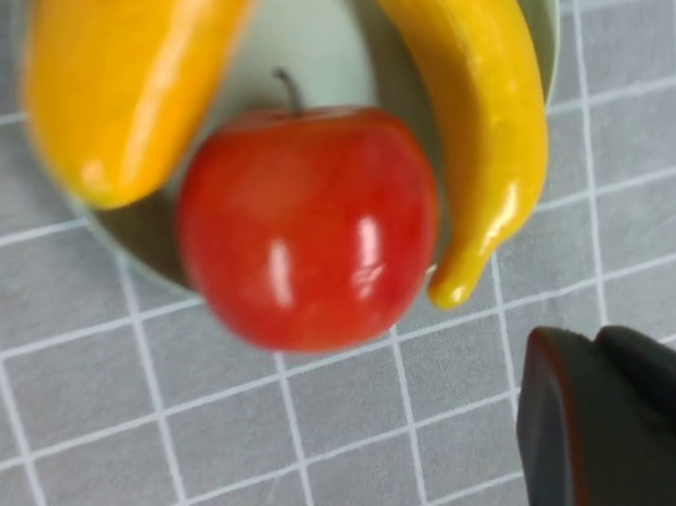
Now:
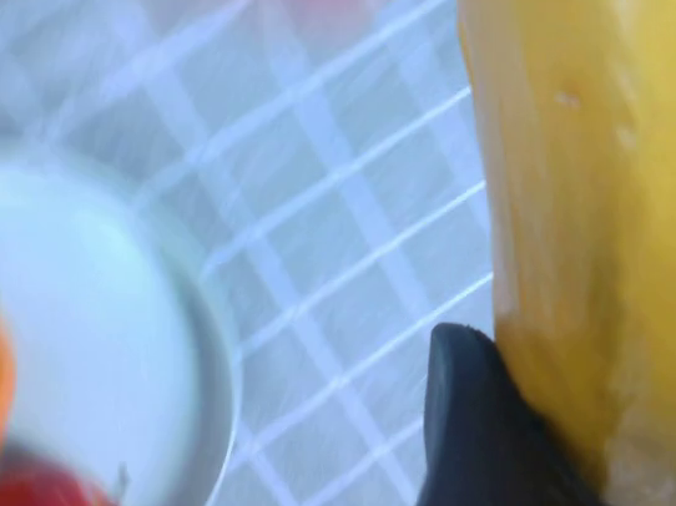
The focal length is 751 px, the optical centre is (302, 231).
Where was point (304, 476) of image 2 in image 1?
[525, 248]
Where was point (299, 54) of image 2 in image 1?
out of view
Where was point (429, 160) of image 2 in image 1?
out of view
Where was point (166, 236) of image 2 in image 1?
out of view
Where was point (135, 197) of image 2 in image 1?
out of view
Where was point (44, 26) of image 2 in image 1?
out of view
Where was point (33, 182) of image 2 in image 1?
out of view
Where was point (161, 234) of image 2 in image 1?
out of view
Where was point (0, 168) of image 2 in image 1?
out of view
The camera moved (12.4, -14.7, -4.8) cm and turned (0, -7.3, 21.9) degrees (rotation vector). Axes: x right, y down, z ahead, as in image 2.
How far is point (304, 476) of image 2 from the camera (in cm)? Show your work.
Same point in image 1: (525, 248)
Lens distortion: small
With the camera's turn undone = (525, 248) rotated by (0, 7.3, -21.9) degrees = (621, 142)
Shift in y = 142 − 476 = -334 px
Pixels from centre = 142 − 231 = -89 px
Depth = (focal length × move down − pixels from centre × move ahead) / shift = (751 × (-14.7) − (-89) × (-4.8)) / (-334) = (-11039.7 − 427.2) / (-334) = -11466.9 / (-334) = 34.3 cm
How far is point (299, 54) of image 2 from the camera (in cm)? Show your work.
Same point in image 1: out of view, so can't triangulate
Depth ≈ 31.9 cm
